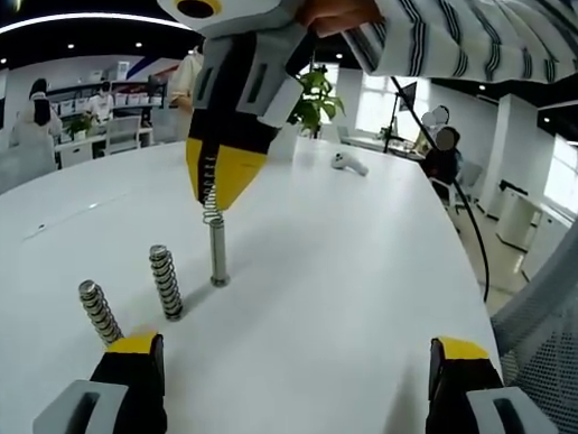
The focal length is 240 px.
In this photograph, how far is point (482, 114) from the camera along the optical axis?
3.695m

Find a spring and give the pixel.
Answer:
(96, 312)

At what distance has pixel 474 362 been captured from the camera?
2.28 inches

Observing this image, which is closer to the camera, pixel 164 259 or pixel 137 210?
pixel 164 259

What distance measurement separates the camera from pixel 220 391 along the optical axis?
0.105m

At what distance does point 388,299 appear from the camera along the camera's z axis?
0.193m

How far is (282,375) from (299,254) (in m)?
0.146

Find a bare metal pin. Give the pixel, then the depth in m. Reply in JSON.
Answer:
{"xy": [216, 257], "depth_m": 0.184}

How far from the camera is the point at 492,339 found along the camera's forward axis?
0.445 ft

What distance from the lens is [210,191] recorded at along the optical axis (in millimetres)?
166

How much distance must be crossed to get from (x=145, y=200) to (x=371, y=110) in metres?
5.633

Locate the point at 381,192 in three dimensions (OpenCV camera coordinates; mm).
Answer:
(227, -63, 551)

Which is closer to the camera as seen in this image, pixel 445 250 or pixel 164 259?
pixel 164 259

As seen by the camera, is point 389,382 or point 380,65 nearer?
point 389,382

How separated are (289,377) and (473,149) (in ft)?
19.380

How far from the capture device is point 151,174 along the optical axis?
516mm

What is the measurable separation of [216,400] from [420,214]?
0.469 meters

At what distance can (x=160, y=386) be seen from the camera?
6.8 cm

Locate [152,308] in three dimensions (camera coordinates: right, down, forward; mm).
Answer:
(-109, 70, 154)
